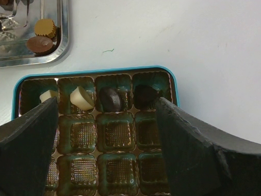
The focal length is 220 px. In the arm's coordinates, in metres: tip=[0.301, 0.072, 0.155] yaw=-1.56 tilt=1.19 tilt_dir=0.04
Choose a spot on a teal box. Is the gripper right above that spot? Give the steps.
Teal box: at (97, 72)
Where the gripper would land: (112, 122)
Gap right in the image ~ -0.016 m
Gap up in the image ~ 0.051 m
Image right, in the arm's axes = (cos(yaw), sin(yaw)) = (cos(-1.56), sin(-1.56)) = (0.011, -1.000)
Image up, in the arm's axes = (-sin(yaw), cos(yaw)) = (1.000, 0.011)
Move = gap right * image right + gap up * image up = -0.016 * (0.011, -1.000) + 0.051 * (1.000, 0.011) = (0.051, 0.017) m
Goal = tip + move = (0.301, 0.072) + (0.051, 0.017) = (0.352, 0.089) m
Length of the move = sqrt(0.051**2 + 0.017**2) = 0.054 m
Lined up (within 0.02 m)? 0.054 >= 0.02, so no
